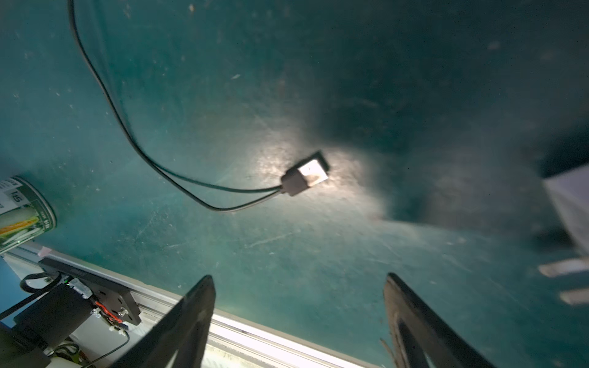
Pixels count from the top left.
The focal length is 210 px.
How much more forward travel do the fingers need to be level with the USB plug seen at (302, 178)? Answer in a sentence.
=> The remaining forward travel before the fingers are even with the USB plug seen at (302, 178) is 1.7 inches.
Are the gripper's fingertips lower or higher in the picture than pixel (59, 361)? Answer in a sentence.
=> The gripper's fingertips are higher in the picture.
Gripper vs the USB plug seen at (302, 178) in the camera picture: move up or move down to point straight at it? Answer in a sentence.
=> To be aimed dead at the USB plug seen at (302, 178), I should move in my camera view up.
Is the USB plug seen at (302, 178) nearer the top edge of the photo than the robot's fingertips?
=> Yes.
